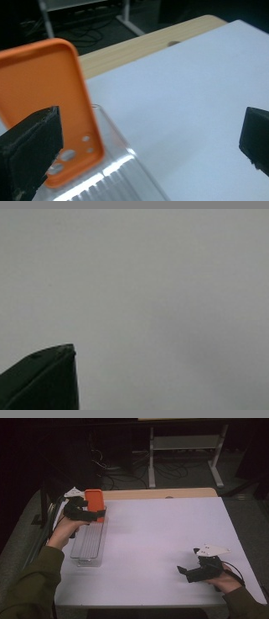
the point at [95, 281] z-depth:
21.7 centimetres.
foreground pick, the point at [6, 221] vs the point at [179, 226]:
The point at [179, 226].
nearest pick (the point at [10, 350], the point at [197, 254]):
The point at [10, 350].
camera-to-point at [206, 345] distance:
16.5 centimetres.
the point at [268, 355] camera distance:
15.2 centimetres.
